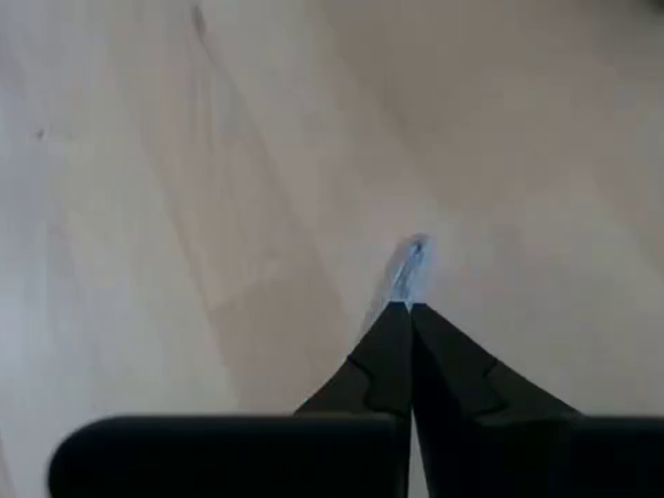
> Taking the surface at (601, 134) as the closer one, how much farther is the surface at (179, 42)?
2.5 inches farther.
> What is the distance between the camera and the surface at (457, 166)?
About 5.9 inches.
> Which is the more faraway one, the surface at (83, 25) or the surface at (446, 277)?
The surface at (83, 25), I'd say.
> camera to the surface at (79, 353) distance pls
Somewhere near 7.0 inches.
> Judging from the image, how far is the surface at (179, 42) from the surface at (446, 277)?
I get 6.1 inches.
